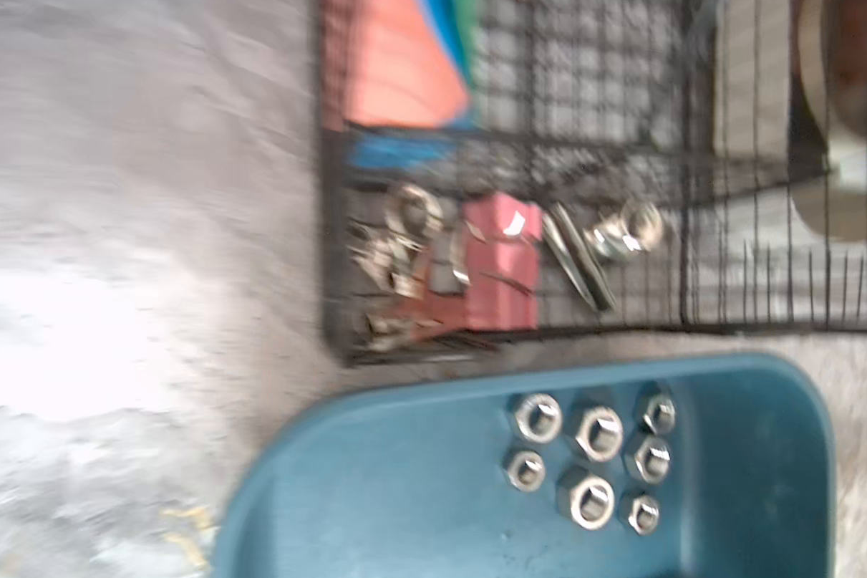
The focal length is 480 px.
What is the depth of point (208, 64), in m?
0.178
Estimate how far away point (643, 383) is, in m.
0.242
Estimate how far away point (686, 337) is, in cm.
25.4
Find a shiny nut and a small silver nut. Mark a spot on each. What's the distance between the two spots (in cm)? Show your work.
Shiny nut: pixel (650, 454), depth ≈ 24.5 cm
Small silver nut: pixel (583, 490), depth ≈ 22.3 cm
Gap across the image ≈ 4.3 cm
Depth gap = 24.5 - 22.3 = 2.2 cm
Total distance = √(gap across the image² + depth gap²) = √(4.3² + 2.2²) = 4.8 cm
